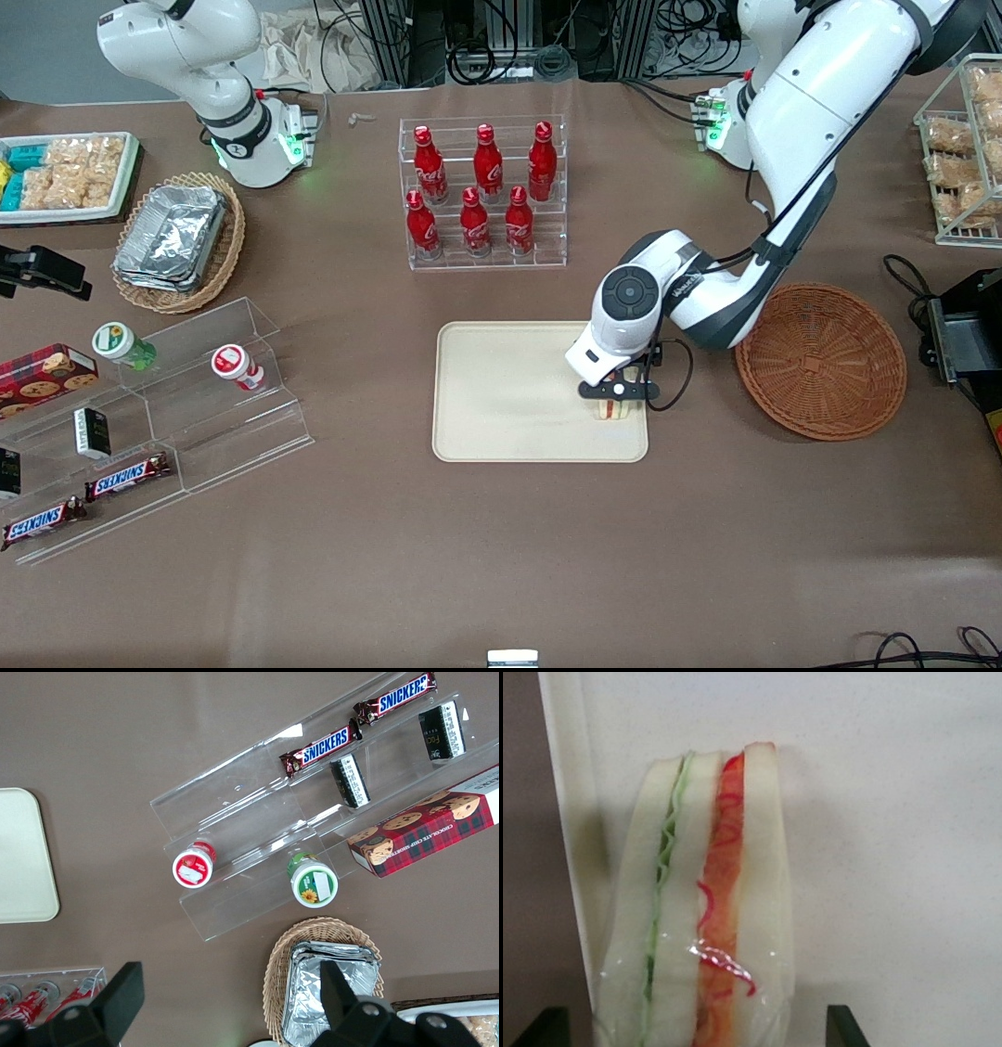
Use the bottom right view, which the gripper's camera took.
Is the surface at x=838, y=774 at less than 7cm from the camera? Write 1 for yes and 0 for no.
0

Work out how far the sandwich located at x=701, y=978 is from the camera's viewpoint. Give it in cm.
The depth is 11.9cm.

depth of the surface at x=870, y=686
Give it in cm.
Maybe 16.1cm.

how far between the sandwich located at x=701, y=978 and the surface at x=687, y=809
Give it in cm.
roughly 6.0cm

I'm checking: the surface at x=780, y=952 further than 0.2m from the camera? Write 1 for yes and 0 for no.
0

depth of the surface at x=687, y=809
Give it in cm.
That's 15.3cm.

